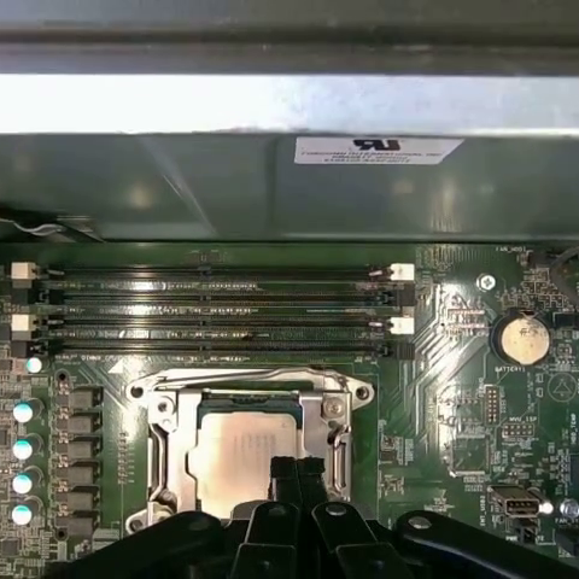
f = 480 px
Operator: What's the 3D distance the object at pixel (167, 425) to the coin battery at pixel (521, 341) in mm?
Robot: ~150 millimeters
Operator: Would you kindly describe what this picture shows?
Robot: A black gripper is positioned over a green computer motherboard with a processor in its socket, long memory slots and a round coin battery, next to a metal panel.
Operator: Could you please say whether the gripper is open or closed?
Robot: It looks closed
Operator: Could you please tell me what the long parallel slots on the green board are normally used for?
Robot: Holding memory modules
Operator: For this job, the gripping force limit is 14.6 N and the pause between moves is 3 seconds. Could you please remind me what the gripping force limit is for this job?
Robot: The gripping force limit is 14.6 N.
